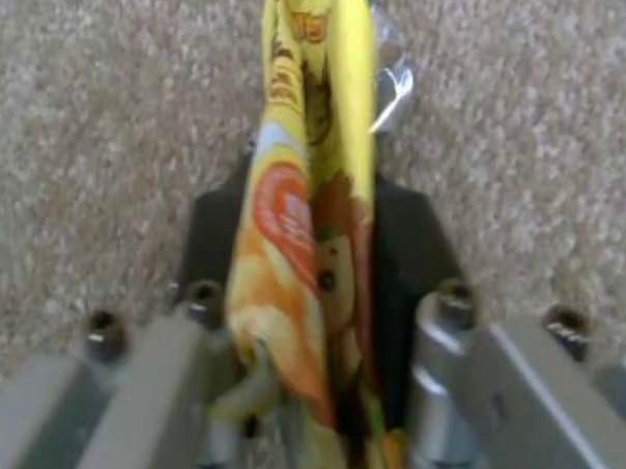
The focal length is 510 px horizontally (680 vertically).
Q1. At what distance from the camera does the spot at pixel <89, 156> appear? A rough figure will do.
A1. Approx. 5 inches.

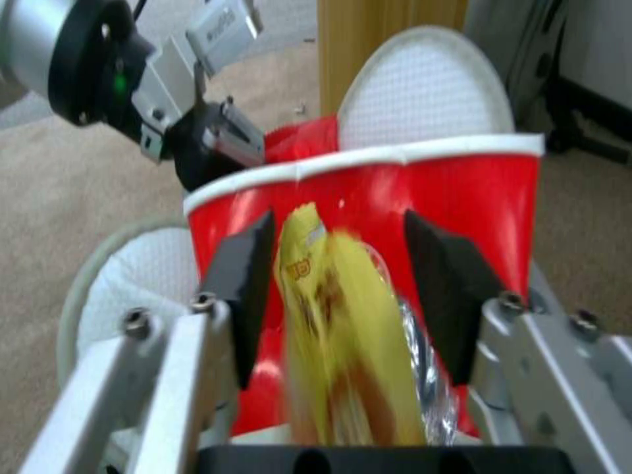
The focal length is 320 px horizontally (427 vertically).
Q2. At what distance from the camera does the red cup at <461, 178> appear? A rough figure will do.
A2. Approx. 5 inches.

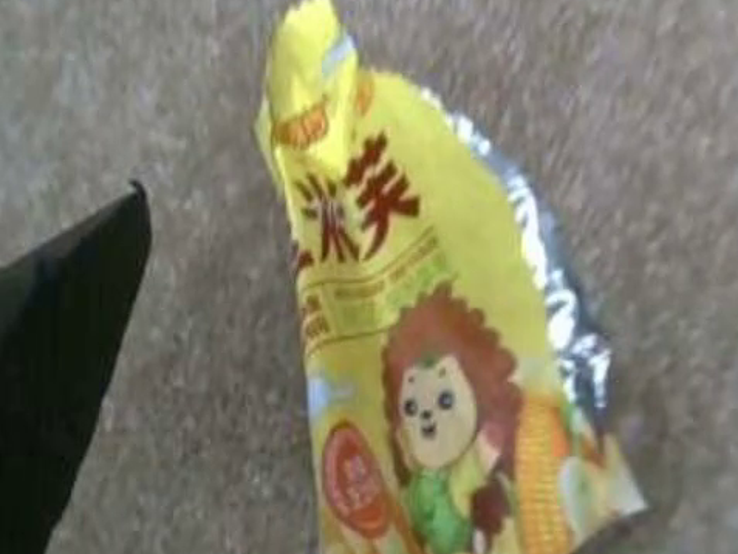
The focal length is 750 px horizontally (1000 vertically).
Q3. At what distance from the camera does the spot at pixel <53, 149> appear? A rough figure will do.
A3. Approx. 8 inches.

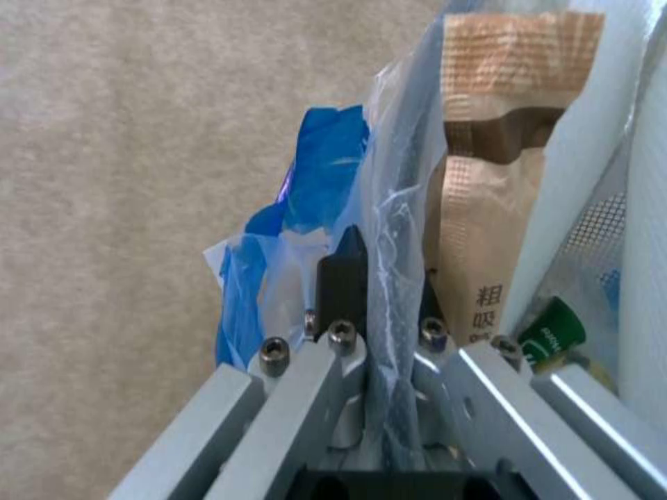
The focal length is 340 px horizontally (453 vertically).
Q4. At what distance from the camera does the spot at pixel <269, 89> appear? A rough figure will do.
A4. Approx. 18 inches.

